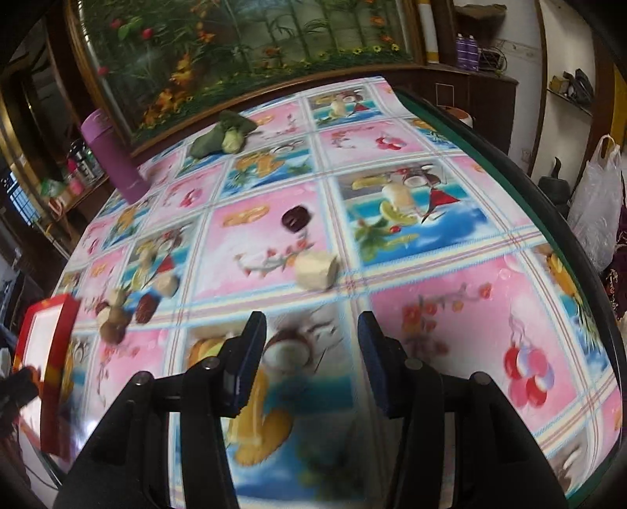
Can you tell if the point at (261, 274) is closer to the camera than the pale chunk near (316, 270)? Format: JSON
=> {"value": false}
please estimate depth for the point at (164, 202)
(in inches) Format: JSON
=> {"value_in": 13.5}
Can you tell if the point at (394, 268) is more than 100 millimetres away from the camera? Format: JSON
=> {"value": true}
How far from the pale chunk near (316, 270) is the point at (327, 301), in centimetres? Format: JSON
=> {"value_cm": 2.5}
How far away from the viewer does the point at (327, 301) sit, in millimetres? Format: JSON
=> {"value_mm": 162}
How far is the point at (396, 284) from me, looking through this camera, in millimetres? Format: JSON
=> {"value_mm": 156}
